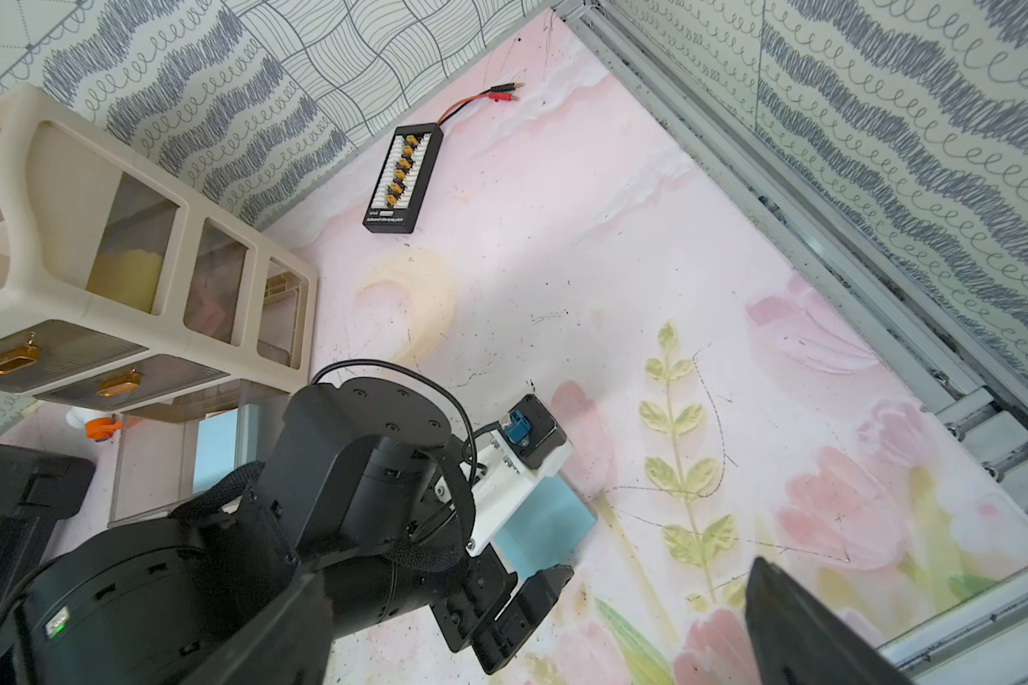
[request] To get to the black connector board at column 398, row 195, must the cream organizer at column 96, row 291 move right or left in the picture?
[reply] right
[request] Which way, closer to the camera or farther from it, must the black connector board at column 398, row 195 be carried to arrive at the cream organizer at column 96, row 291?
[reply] closer
